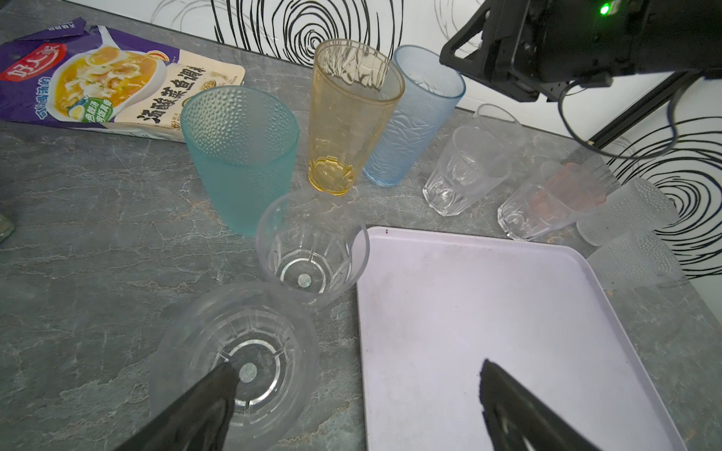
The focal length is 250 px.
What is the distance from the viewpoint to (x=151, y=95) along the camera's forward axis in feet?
0.936

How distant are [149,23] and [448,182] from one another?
1.710 ft

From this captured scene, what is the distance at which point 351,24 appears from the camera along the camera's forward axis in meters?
0.439

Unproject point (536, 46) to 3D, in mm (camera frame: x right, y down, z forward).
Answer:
(136, -131, 194)

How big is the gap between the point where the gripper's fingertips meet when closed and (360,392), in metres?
0.160

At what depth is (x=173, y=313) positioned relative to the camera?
8.43 inches

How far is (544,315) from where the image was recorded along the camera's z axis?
0.333 meters

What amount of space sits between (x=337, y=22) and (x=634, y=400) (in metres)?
0.663

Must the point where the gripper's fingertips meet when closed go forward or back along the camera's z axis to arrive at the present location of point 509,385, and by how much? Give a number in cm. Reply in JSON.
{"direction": "back", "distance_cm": 1.7}

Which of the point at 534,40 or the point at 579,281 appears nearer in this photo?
the point at 534,40

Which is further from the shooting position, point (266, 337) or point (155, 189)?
point (155, 189)

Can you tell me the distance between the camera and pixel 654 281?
1.107ft

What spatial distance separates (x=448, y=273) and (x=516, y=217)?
0.151 m

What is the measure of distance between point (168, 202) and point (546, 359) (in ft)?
1.491

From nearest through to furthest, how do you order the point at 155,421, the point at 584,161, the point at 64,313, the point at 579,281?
the point at 155,421, the point at 64,313, the point at 579,281, the point at 584,161

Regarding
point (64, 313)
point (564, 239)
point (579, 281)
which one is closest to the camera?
point (64, 313)

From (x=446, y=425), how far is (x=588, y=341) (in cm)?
24.6

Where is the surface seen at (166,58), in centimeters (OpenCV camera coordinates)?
(-24.7, -20.4, 32.5)

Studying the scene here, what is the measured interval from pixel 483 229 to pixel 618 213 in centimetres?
22.3

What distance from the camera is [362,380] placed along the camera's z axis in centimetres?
22.9

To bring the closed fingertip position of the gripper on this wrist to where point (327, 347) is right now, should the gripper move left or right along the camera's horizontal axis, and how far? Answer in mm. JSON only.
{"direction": "left", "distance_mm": 30}

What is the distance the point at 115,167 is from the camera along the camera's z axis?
0.258 meters

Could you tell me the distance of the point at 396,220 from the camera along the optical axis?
0.338 m

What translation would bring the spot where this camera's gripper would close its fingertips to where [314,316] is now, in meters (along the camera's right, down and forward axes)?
(-0.043, 0.031, 0.152)

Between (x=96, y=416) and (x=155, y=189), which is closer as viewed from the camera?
(x=96, y=416)

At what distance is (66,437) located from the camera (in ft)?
0.541

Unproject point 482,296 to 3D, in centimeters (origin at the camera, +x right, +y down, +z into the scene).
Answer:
(15.6, 8.1, 31.7)
